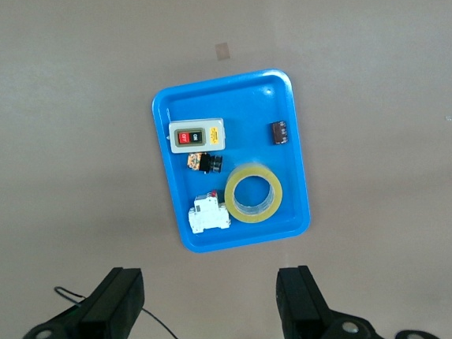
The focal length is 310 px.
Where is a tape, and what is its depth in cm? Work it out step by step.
Pixel: (253, 194)
Edges: (253, 162), (253, 222)
Apparent size = 222 - 162 = 60 px
Physical size ≈ 11.7 cm
Distance from the camera = focal length · physical size / apparent size = 310 · 11.7 / 60 = 60.5 cm
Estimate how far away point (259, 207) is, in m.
0.616
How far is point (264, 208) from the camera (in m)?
0.603
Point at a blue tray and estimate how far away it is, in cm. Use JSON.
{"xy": [247, 102], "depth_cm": 59.6}
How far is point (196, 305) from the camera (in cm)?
68.1
